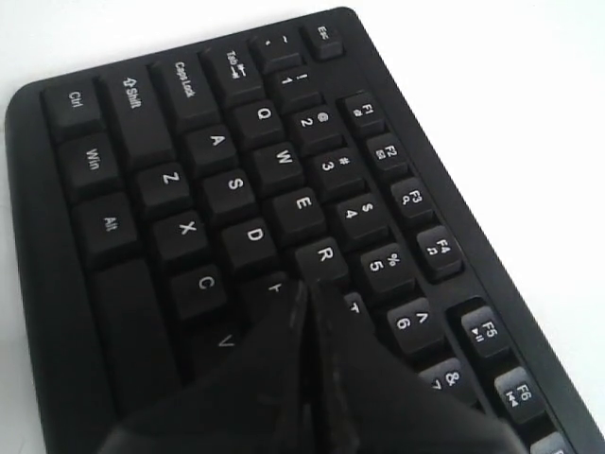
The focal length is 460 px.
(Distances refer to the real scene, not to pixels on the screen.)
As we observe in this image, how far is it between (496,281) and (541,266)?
40mm

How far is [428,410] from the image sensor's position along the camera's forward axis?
0.059 meters

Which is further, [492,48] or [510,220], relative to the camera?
[492,48]

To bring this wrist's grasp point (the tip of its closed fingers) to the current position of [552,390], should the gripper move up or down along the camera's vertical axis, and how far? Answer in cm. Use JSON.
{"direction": "down", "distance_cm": 2.0}

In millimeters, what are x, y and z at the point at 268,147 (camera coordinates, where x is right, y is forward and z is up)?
(-11, 161, 21)

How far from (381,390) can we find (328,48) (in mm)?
145

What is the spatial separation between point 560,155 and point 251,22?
0.147 m

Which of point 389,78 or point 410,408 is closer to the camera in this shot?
point 410,408

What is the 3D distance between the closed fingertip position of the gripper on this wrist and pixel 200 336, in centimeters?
3.4

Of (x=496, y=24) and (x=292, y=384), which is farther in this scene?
(x=496, y=24)

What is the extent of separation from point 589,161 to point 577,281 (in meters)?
0.056

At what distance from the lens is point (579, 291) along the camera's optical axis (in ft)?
0.580

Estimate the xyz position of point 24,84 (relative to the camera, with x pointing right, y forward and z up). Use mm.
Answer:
(-109, 185, 49)

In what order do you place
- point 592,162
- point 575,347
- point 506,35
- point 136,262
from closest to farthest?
1. point 136,262
2. point 575,347
3. point 592,162
4. point 506,35

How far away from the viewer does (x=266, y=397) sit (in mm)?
64

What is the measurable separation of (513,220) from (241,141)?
0.365ft

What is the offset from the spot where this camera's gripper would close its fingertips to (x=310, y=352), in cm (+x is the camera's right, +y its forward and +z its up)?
(0.0, -1.6, 0.2)

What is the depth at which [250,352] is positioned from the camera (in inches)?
3.17

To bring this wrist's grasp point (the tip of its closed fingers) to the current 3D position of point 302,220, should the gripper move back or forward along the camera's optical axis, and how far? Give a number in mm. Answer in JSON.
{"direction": "forward", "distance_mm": 31}

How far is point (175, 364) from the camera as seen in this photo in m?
0.131

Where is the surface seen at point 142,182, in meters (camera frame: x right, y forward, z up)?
(-0.052, 0.152, 0.008)

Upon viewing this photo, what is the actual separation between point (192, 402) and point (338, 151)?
112 millimetres

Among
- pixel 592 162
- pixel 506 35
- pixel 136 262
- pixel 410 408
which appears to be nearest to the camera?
pixel 410 408

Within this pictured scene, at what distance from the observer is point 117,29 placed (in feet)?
0.660

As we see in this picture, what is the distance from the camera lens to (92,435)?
125 millimetres

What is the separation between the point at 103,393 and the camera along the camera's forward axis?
0.129 m

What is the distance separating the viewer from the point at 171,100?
165 mm
